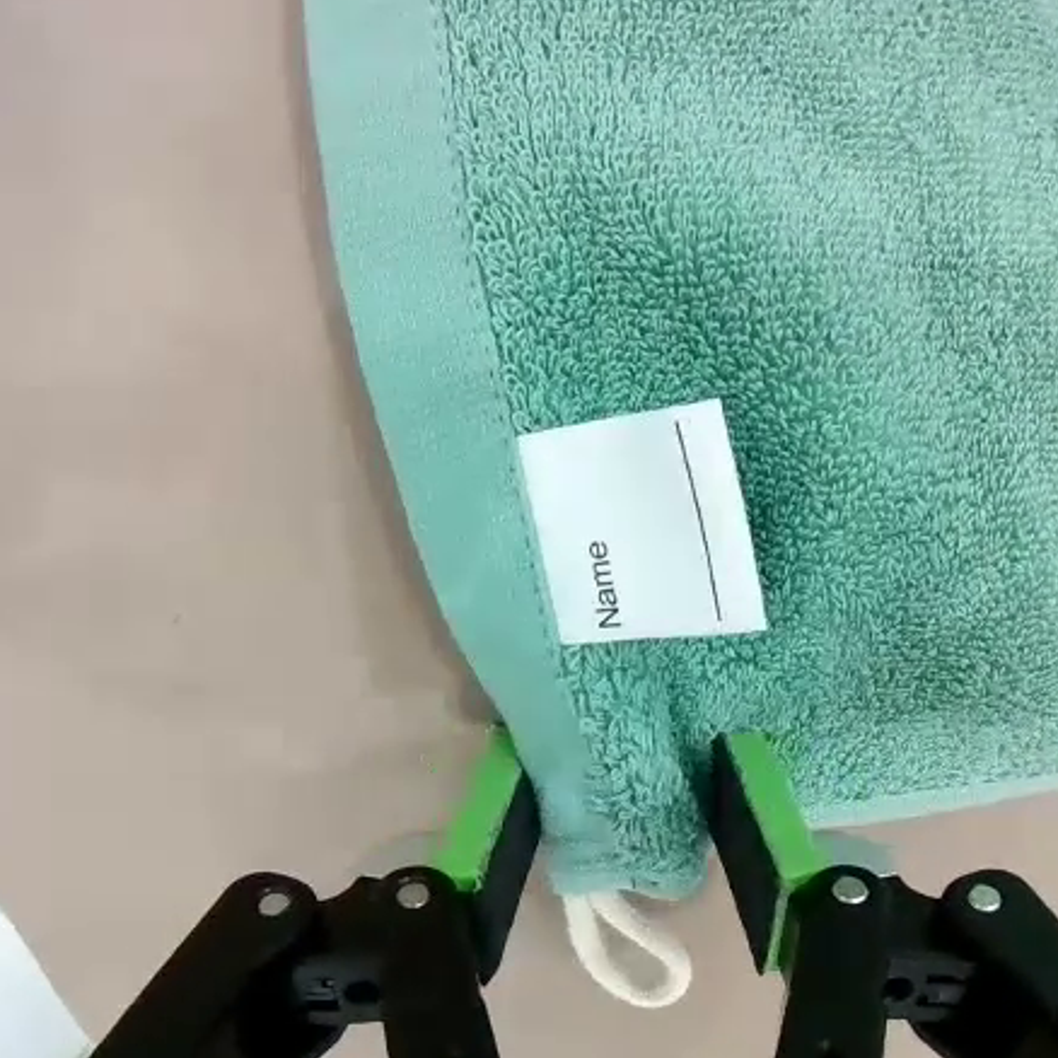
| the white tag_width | 0.031 m |
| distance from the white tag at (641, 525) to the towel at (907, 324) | 0.050 m |
